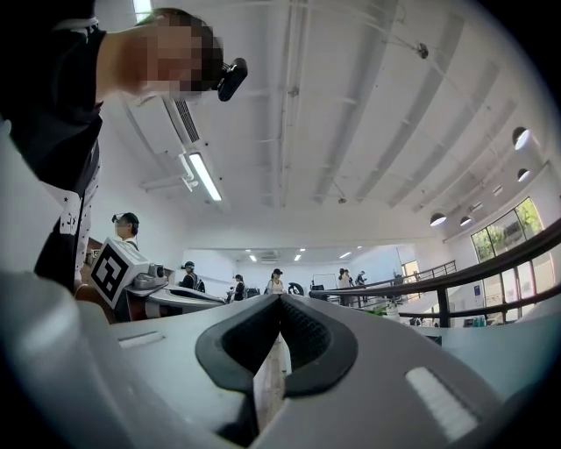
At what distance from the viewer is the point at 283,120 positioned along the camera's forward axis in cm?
177.5

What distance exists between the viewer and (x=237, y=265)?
6.001m

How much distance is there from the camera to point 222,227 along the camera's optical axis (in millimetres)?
3816

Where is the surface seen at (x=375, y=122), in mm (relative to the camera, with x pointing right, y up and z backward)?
(1983, 2197, -1939)

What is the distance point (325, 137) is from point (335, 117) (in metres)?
0.450

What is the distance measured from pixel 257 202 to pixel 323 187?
6.537 ft

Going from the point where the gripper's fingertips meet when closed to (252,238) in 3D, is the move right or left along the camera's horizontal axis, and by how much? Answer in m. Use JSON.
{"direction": "left", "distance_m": 0.769}

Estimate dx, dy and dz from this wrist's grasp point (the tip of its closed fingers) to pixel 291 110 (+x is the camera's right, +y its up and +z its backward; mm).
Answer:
(200, 1910, -1578)

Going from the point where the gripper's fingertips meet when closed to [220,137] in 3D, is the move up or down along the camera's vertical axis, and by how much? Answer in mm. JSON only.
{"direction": "up", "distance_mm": 1780}

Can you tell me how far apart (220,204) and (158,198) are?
5.472 ft

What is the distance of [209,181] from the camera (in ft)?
7.553

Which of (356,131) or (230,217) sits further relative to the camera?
(230,217)

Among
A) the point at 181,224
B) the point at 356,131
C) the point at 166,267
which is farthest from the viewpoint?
the point at 181,224

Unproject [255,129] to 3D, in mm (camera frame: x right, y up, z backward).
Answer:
(-427, 1802, -2058)

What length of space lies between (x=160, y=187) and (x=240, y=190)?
1930mm

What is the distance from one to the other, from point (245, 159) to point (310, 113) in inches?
61.57

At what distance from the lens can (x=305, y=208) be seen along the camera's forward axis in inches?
162.12

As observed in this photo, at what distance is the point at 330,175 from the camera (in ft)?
10.339

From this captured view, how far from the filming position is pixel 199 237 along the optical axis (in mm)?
3692

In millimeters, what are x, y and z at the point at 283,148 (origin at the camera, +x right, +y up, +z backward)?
(81, 1486, -2240)

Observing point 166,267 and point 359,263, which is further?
point 359,263

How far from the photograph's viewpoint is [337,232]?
152.78 inches

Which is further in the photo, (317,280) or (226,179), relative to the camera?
(317,280)

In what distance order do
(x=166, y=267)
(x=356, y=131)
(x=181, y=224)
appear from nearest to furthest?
(x=356, y=131)
(x=166, y=267)
(x=181, y=224)

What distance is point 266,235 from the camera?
3.794m

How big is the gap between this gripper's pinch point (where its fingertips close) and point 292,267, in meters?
6.259

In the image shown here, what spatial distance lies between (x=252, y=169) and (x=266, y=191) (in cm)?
83.0
